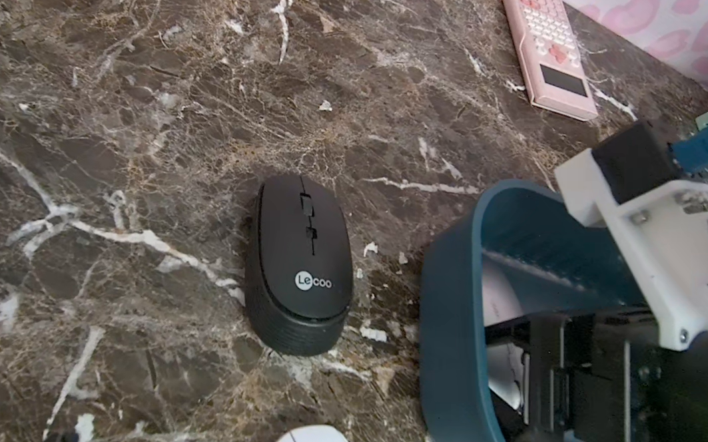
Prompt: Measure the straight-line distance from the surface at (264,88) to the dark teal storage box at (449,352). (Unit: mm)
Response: 192

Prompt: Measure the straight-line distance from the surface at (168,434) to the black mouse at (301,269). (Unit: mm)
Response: 95

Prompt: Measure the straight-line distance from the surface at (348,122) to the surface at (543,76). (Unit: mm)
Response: 223

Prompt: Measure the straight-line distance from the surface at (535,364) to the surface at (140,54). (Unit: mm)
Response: 267

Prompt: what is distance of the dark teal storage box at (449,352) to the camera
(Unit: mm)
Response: 241

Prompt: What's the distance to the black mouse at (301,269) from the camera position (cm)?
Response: 23.0

